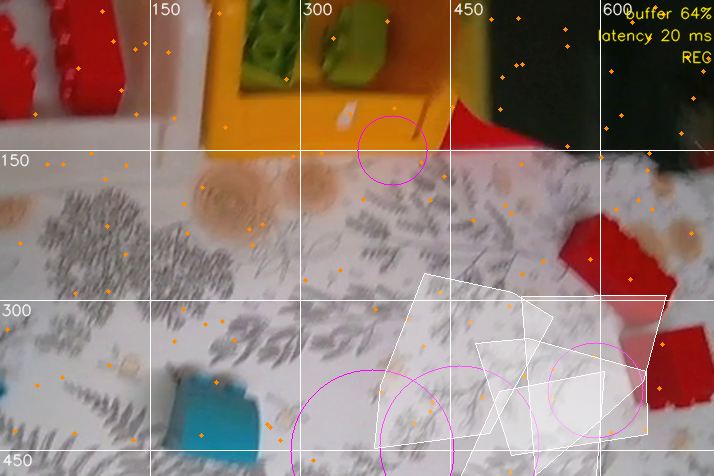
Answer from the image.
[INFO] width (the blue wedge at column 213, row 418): 38 mm.
